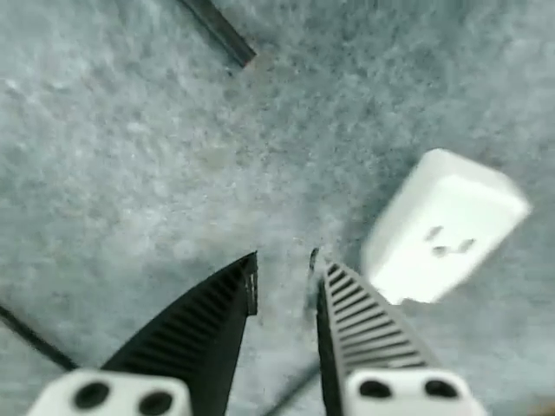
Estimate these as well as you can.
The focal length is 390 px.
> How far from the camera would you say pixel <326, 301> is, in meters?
0.103 m
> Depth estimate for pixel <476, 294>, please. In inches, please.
6.2 in
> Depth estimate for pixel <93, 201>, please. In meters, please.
0.134 m
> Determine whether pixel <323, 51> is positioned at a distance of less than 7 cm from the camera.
no
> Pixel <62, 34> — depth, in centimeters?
11.1 cm
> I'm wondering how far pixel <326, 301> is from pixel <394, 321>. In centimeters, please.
1.8 cm
